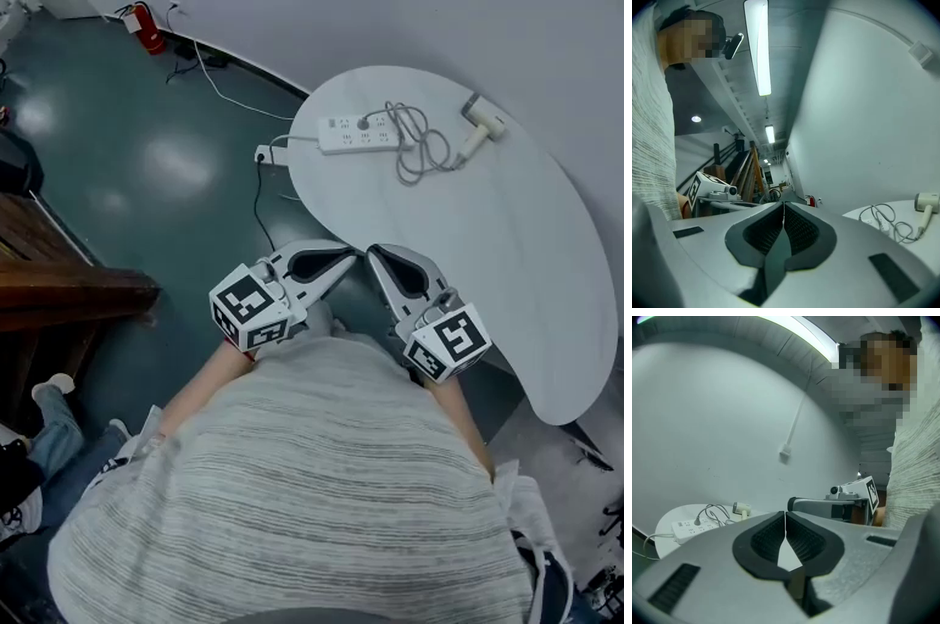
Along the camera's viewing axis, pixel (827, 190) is 1.18 m out.
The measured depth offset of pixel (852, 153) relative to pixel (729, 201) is 0.52 m.
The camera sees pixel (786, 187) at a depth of 4.62 m.
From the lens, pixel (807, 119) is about 1.38 m away.
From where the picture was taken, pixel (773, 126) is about 2.75 m away.
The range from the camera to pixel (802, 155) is 2.00 m.
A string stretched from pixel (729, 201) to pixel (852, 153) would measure 0.86 m.
